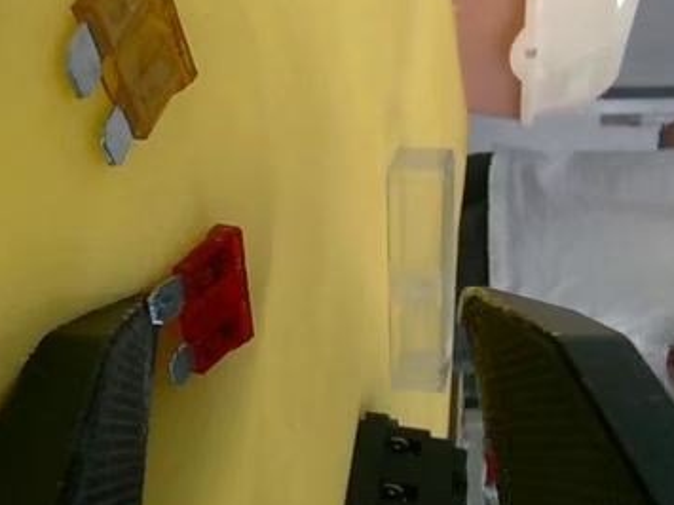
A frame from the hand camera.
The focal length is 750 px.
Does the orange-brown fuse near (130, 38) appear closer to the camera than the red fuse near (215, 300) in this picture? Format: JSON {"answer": true}
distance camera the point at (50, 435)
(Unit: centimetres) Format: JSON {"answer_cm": 5.8}
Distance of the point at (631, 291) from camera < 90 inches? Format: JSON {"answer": true}
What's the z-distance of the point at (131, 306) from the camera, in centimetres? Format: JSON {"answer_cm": 8.0}
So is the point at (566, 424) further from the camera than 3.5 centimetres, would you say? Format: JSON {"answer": true}
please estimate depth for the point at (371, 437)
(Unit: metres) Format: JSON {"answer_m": 0.234}
